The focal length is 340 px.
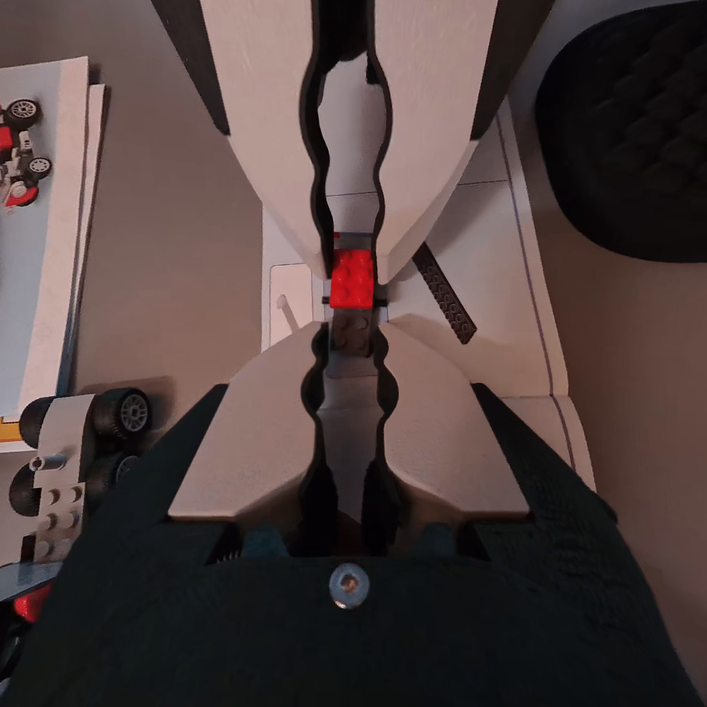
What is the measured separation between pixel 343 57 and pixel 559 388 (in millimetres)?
146

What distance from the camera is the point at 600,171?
0.464ft

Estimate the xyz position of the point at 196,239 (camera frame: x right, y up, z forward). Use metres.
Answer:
(-0.076, 0.056, 0.165)

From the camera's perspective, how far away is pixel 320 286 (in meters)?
0.155

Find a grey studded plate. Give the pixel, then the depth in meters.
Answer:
(351, 338), 0.139 meters

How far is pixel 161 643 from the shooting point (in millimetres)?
44

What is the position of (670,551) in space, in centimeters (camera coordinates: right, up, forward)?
(11.5, -7.2, 12.3)

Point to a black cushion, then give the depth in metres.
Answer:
(657, 131), 0.141 metres

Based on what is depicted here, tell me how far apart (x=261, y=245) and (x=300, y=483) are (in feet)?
0.414

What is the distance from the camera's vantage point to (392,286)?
15.2 centimetres

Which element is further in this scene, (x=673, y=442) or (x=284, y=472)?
(x=673, y=442)

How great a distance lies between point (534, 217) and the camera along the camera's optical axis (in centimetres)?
15.7

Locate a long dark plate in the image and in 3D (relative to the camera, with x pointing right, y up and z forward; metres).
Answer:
[445,293], at (0.041, 0.027, 0.151)

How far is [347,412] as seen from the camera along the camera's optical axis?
14.0cm

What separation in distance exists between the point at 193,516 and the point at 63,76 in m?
0.260

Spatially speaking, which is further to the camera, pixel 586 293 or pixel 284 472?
pixel 586 293

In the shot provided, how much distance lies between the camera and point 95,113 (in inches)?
7.23

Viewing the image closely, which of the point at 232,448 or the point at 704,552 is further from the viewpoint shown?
the point at 704,552

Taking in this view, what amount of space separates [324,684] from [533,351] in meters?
0.135

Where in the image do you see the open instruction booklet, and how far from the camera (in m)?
[512, 341], 0.144 m

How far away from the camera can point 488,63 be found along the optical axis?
0.257 ft
